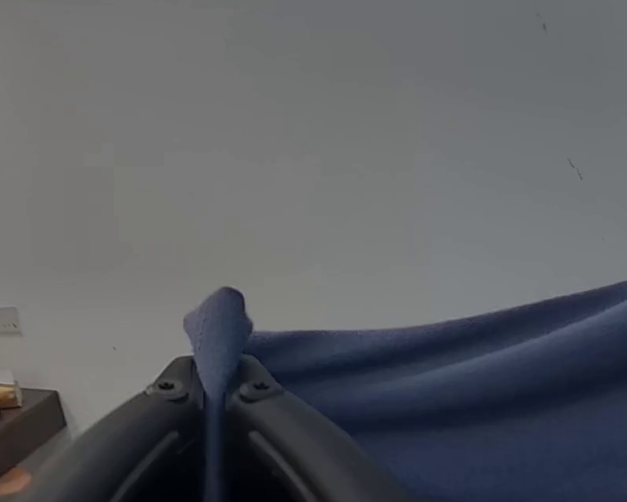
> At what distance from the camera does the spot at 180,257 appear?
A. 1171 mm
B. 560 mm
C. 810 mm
A
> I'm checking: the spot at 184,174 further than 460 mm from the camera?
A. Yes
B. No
A
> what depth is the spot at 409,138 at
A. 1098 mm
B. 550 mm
A
